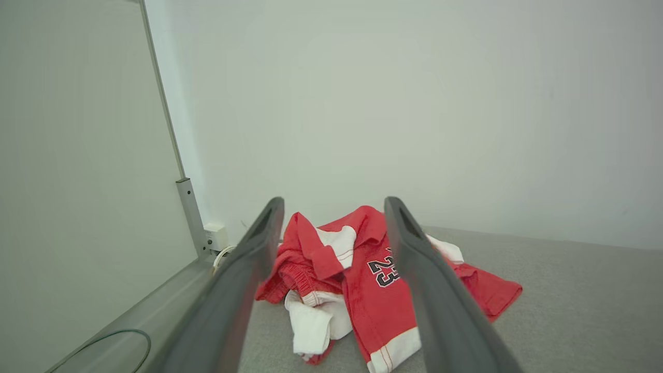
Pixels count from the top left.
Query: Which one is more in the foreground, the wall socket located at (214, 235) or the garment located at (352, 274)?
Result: garment
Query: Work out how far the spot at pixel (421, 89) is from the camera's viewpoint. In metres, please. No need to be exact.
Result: 0.55
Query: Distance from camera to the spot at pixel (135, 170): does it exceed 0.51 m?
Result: Yes
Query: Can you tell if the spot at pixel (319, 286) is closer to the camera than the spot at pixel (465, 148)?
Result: Yes
